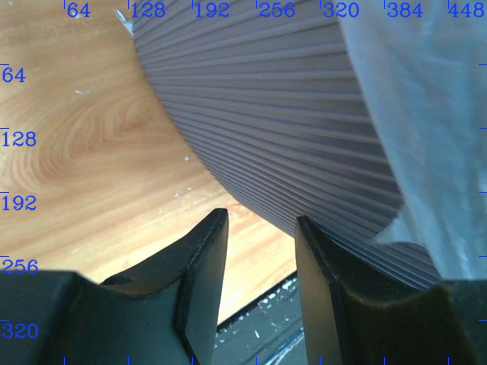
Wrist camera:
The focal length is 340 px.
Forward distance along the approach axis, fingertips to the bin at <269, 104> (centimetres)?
It's 0.9 centimeters.
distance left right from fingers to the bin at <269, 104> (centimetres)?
Just about 0.3 centimeters right.
